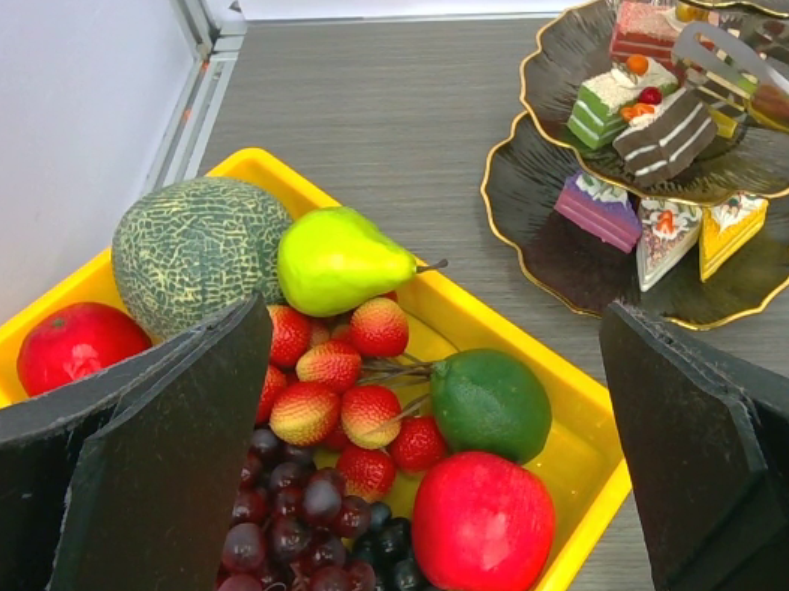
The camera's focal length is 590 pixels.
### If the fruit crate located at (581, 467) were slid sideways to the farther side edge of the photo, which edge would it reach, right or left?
left

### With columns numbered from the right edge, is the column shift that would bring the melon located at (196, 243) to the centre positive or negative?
negative

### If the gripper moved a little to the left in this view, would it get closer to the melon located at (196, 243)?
yes

